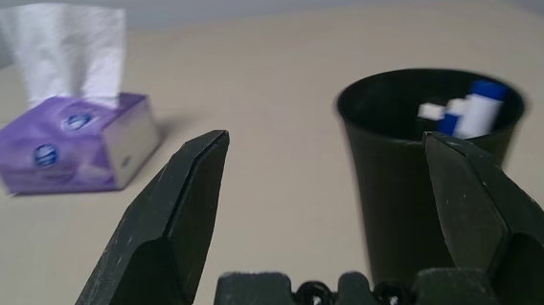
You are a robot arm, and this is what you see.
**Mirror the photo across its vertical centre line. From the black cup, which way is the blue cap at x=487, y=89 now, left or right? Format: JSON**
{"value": "left"}

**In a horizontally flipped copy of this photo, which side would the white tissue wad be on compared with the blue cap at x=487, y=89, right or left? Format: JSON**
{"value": "right"}

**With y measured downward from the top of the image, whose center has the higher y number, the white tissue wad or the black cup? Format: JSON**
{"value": "the black cup"}

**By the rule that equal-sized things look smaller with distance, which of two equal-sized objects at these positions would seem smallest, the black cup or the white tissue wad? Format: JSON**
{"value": "the white tissue wad"}

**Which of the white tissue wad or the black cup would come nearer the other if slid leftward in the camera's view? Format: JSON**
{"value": "the black cup"}

